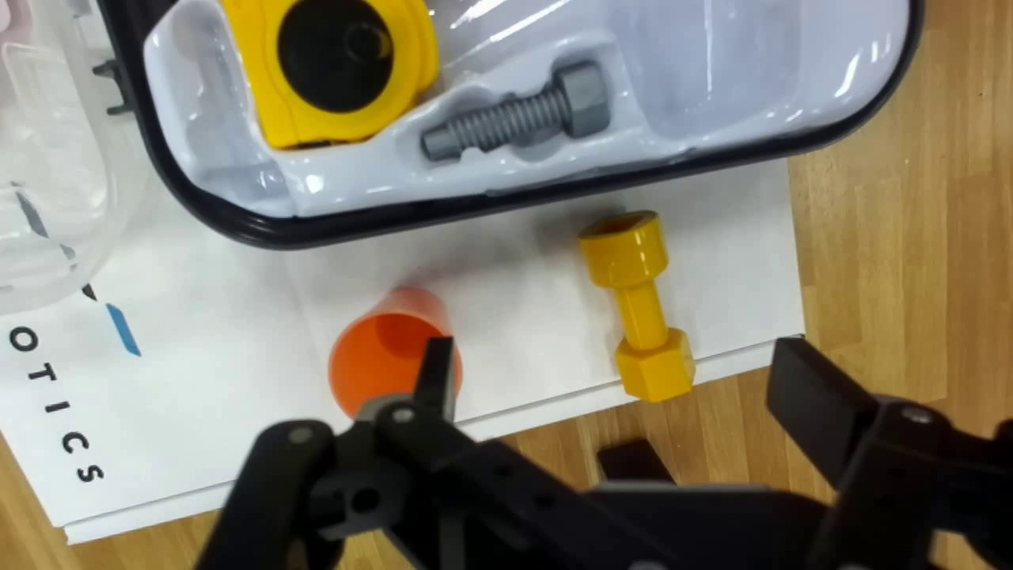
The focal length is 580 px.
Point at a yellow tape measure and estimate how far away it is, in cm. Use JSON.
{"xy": [340, 71], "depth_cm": 15.6}
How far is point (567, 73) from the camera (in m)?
0.160
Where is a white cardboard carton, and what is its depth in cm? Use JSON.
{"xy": [260, 340], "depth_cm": 23.0}
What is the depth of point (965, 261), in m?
0.362
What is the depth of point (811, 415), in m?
0.139
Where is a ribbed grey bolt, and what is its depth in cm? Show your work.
Position in the image: (514, 118)
Opposite edges: (423, 150), (608, 91)
Apparent span = sqrt((608 - 423)^2 + (150 - 91)^2) = 194 px
Physical span: about 5.4 cm
Distance from the camera = focal length * physical span / apparent span = 580 * 5.4 / 194 = 16.1 cm
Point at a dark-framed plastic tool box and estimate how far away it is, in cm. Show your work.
Position in the image: (490, 204)
Opposite edges: (138, 125), (859, 125)
Apparent span = 859 - 138 = 721 px
Physical span: about 20.9 cm
Distance from the camera = focal length * physical span / apparent span = 580 * 20.9 / 721 = 16.8 cm
